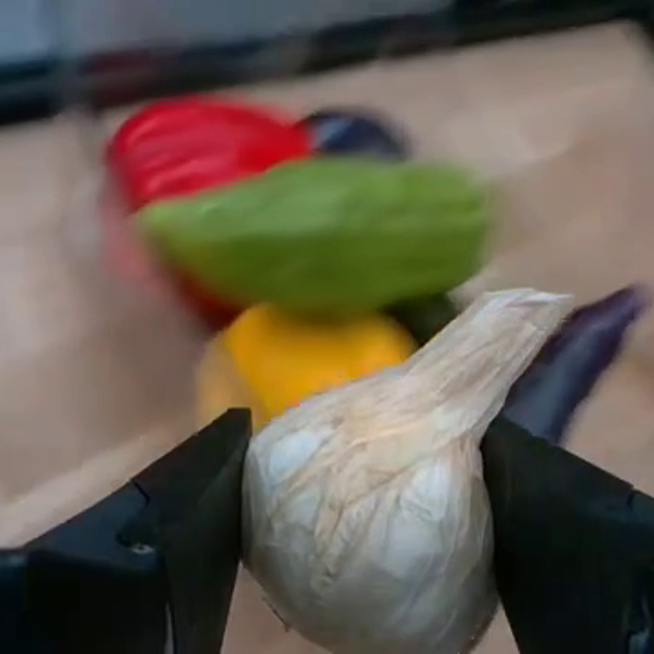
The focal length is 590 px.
Before I pick it up, is the green gourd at [335, 237] wider than 7 centimeters? Answer in JSON. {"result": false}
Checking: how far is the green gourd at [335, 237] from my camera right now, in centimetres? Answer in JSON. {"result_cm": 15.6}
Which is more close to camera, the red pepper at [195, 144] or the white garlic bulb? Answer in JSON. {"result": "white garlic bulb"}
